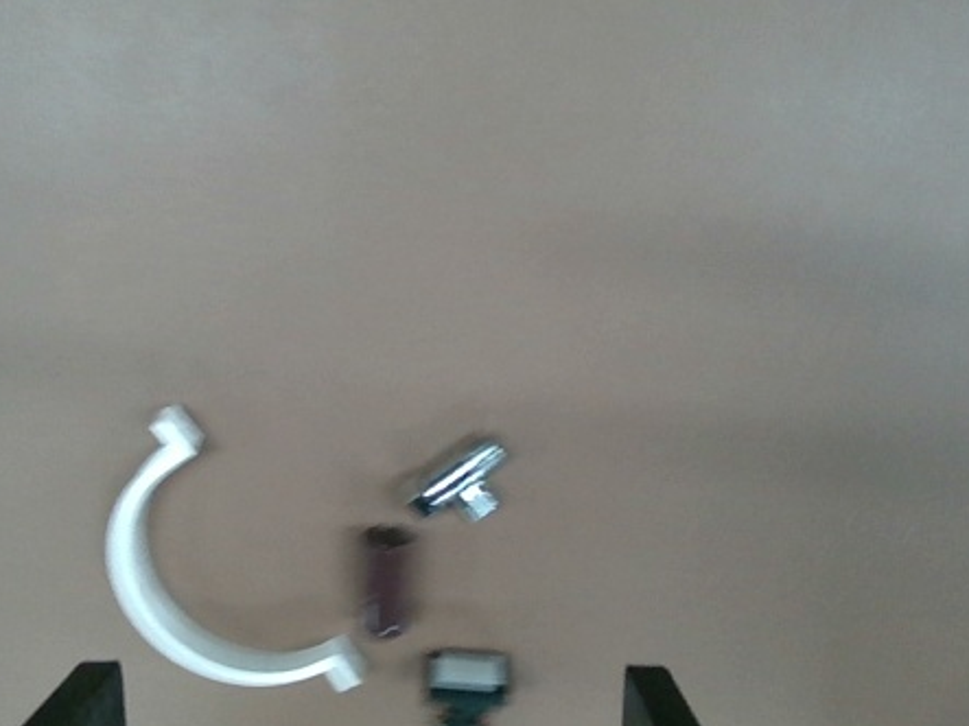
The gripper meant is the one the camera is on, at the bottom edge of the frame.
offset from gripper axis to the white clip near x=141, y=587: 16.2 cm to the left and 8.5 cm down
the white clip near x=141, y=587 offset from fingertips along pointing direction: 33.8 cm
